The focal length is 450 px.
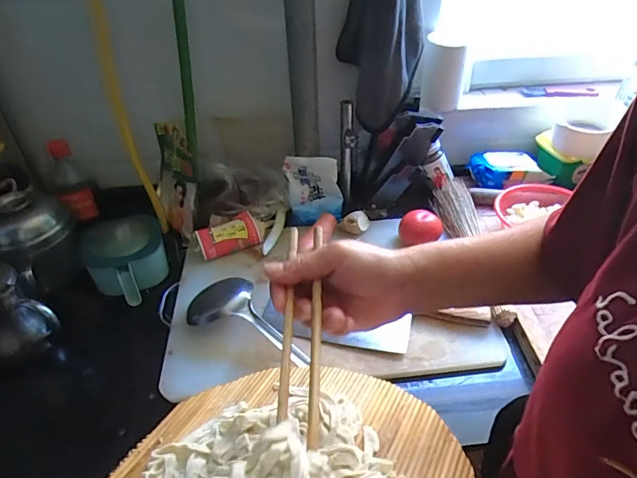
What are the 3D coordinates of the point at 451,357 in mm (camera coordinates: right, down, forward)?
(191, 169, 636)

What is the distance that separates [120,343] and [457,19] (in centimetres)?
90.3

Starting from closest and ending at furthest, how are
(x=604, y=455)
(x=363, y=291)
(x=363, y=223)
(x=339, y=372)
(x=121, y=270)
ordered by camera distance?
1. (x=604, y=455)
2. (x=363, y=291)
3. (x=339, y=372)
4. (x=121, y=270)
5. (x=363, y=223)

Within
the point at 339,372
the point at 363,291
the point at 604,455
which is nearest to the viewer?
the point at 604,455

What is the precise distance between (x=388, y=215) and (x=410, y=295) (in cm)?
57.8

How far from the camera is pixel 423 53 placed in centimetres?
78.9

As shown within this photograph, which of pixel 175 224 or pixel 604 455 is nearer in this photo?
pixel 604 455

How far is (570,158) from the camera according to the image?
85.9cm

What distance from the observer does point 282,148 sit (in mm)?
922

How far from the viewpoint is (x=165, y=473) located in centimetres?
35.3

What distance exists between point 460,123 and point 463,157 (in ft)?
0.258

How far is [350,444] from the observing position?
349 mm

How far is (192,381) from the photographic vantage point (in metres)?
0.620

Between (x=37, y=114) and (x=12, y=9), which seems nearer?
(x=12, y=9)

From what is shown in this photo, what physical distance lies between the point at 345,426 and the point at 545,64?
3.233ft

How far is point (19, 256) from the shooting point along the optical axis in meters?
0.714

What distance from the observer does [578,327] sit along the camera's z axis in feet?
0.747

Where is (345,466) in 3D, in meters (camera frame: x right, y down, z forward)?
(0.021, 0.169, 0.334)

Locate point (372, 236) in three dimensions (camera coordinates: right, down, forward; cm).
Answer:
(10.2, -0.5, 84.5)

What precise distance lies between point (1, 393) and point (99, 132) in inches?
21.26

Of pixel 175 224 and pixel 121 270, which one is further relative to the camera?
pixel 175 224

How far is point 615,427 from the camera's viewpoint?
0.622ft

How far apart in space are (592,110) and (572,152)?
206mm
